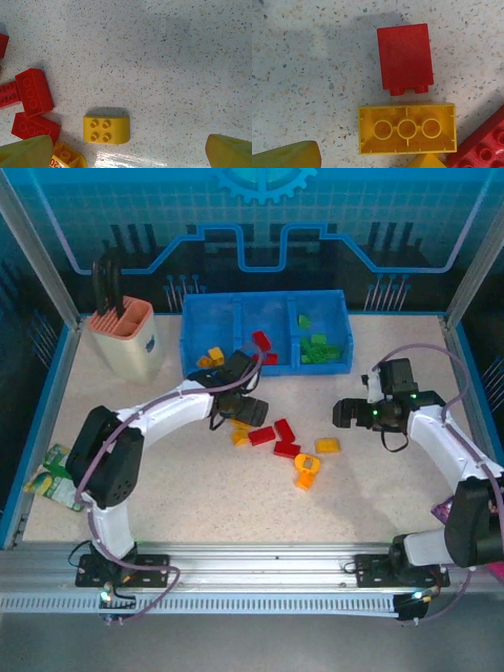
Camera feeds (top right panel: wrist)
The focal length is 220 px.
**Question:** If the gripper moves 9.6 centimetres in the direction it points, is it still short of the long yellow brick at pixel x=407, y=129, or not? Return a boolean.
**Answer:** false

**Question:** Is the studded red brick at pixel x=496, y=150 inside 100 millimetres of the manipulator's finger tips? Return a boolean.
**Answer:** true

